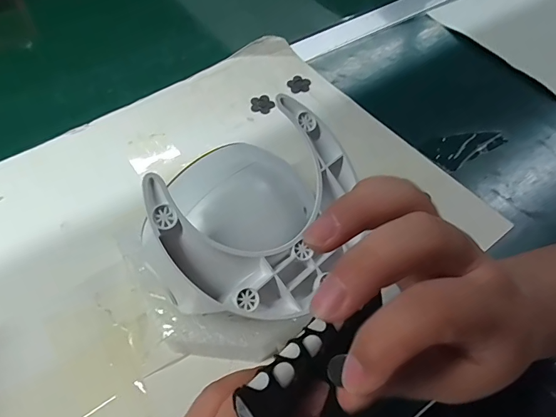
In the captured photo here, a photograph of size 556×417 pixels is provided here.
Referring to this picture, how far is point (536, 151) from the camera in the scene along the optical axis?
1.333 ft

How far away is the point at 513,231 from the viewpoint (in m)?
0.360

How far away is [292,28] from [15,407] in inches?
20.55

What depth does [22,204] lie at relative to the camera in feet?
1.226

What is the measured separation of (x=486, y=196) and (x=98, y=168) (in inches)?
14.48

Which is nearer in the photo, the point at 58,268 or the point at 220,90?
the point at 58,268

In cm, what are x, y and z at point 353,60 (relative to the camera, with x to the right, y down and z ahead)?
(9.2, -18.0, 49.8)

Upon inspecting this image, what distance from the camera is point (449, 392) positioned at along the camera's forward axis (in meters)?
0.156

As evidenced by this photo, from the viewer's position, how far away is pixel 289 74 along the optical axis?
475mm

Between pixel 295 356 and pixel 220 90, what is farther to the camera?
pixel 220 90

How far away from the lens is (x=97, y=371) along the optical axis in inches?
11.41

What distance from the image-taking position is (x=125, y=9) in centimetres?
65.6

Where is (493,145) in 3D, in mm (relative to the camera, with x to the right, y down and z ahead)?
(217, -63, 413)

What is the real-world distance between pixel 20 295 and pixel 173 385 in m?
0.146

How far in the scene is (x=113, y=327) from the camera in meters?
0.304

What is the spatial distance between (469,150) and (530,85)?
0.421 feet

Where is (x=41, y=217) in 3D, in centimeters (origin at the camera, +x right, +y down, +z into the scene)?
(-21.2, 0.8, 36.7)

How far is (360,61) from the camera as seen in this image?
0.496 metres

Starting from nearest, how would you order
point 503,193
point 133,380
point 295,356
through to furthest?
point 295,356, point 133,380, point 503,193

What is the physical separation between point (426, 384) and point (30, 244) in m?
0.333

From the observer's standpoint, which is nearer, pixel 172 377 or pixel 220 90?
pixel 172 377

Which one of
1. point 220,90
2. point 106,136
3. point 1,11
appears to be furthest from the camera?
point 1,11

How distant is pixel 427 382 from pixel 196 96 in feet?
1.287
